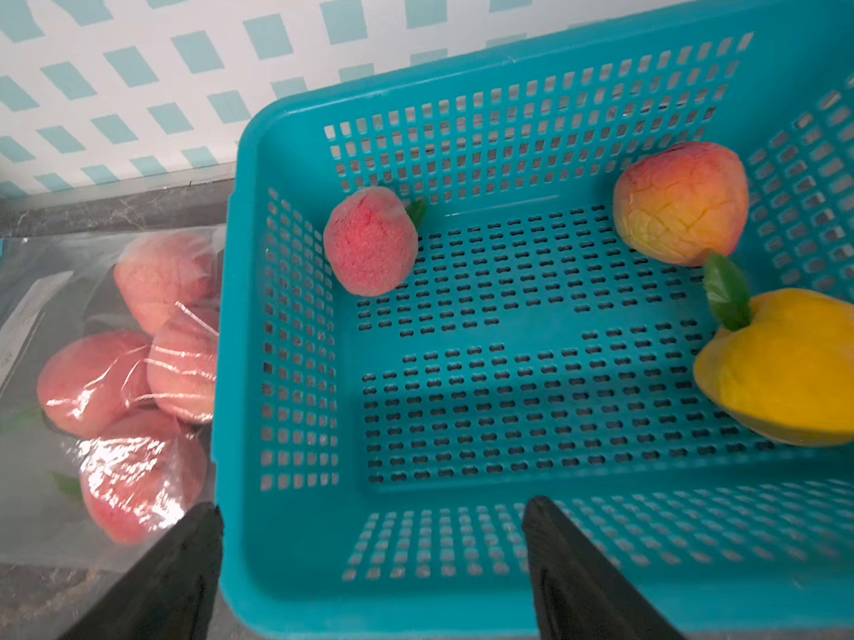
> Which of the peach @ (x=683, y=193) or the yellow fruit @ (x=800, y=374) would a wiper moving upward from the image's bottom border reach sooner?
the yellow fruit
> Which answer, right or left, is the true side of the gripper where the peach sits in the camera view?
right
